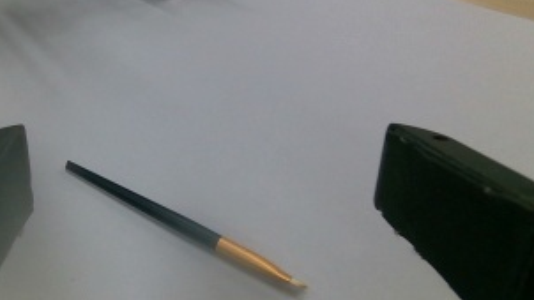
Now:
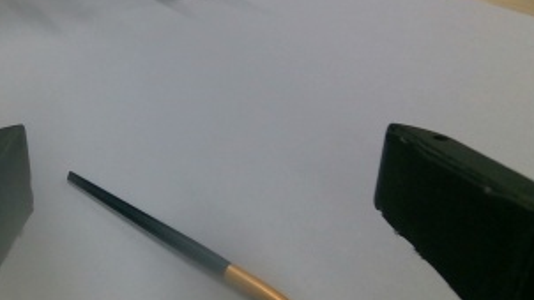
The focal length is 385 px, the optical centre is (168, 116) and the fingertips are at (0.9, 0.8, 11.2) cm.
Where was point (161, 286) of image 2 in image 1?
[158, 261]
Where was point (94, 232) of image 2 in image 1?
[93, 215]
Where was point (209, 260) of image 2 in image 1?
[202, 235]
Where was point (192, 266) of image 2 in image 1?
[187, 242]
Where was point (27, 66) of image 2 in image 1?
[21, 66]
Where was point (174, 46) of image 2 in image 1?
[163, 44]
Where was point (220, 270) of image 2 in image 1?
[212, 244]
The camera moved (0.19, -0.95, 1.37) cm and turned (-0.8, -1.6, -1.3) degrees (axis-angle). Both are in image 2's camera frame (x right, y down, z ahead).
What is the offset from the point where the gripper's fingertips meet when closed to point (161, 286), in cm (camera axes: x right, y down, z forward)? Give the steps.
Match in image 1: (158, 261)
Lens distortion: small
Corrected for the turn = (158, 261) rotated by (0.8, 1.6, 1.3) degrees = (166, 255)
Shift in y = 255 - 286 = -31 px
Pixels from centre = 255 - 116 = 139 px
Depth = (focal length × move down - pixels from centre × move ahead) / shift = (385 × (-0.95) - 139 × 1.37) / (-31) = (-365.75 - 190.43) / (-31) = -556.18 / (-31) = 17.9 cm
Right of the camera = (x - centre x) × depth / focal length = (161 - 168) × 17.9 / 385 = -0.3 cm
Down from the camera = (y - centre y) × depth / focal length = (286 - 116) × 17.9 / 385 = 7.9 cm
From the fingertips = (right, down, depth) - fingertips = (-0.3, 7.9, 17.9) - (0.9, 0.8, 11.2) = (-1.2, 7.1, 6.7) cm
Would closing now pinch that exact spot? no
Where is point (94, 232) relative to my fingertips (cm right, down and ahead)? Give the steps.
Match in image 1: (93, 215)
Lens distortion: small
Corrected for the turn = (93, 215) rotated by (0.8, 1.6, 1.3) degrees = (102, 207)
Shift in y = 207 - 232 = -25 px
Pixels from centre = 207 - 116 = 91 px
Depth = (focal length × move down - pixels from centre × move ahead) / shift = (385 × (-0.95) - 91 × 1.37) / (-25) = (-365.75 - 124.67) / (-25) = -490.42 / (-25) = 19.6 cm
Right of the camera = (x - centre x) × depth / focal length = (94 - 168) × 19.6 / 385 = -3.8 cm
Down from the camera = (y - centre y) × depth / focal length = (232 - 116) × 19.6 / 385 = 5.9 cm
From the fingertips = (right, down, depth) - fingertips = (-3.8, 5.9, 19.6) - (0.9, 0.8, 11.2) = (-4.7, 5.1, 8.4) cm
Would closing now pinch that exact spot? no
